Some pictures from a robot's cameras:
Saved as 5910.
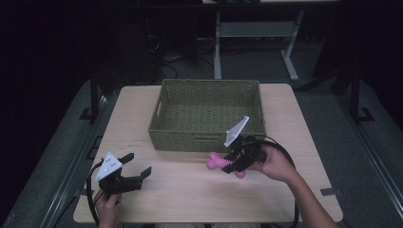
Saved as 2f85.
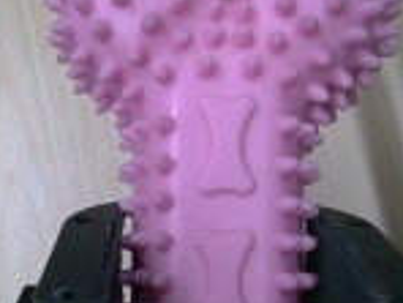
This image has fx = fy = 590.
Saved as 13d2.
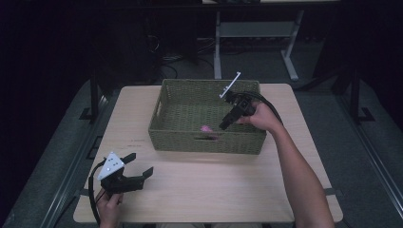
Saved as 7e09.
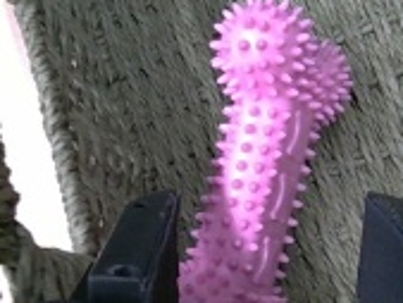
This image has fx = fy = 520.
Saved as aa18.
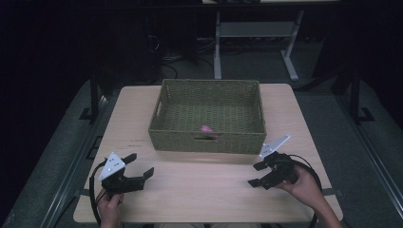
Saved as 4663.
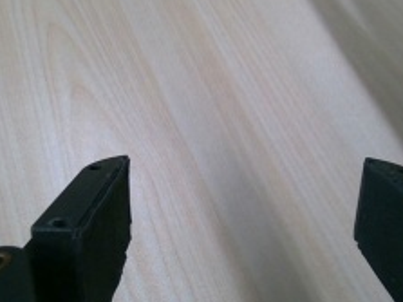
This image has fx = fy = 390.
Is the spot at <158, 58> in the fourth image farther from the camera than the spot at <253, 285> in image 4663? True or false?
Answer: true
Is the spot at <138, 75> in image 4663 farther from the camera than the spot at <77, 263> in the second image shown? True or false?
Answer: true
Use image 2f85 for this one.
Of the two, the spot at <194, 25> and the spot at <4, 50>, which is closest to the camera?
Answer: the spot at <194, 25>
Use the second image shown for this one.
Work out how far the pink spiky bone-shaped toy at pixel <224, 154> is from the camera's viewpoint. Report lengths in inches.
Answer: 3.0 in
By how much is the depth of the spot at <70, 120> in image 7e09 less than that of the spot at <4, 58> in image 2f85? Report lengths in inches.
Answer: 2.7 in
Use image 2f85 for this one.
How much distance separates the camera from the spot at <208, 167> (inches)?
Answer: 3.0 in
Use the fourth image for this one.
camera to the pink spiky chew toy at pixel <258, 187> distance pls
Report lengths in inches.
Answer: 5.9 in
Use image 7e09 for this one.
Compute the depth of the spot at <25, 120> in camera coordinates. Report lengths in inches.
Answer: 9.6 in
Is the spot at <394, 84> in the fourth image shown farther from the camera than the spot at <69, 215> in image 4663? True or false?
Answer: true
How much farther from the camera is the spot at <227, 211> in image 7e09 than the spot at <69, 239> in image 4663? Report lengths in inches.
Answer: 3.4 in
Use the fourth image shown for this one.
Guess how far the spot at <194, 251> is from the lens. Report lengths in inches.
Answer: 6.3 in
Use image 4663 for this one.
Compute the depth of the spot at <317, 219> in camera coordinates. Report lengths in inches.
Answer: 6.0 in
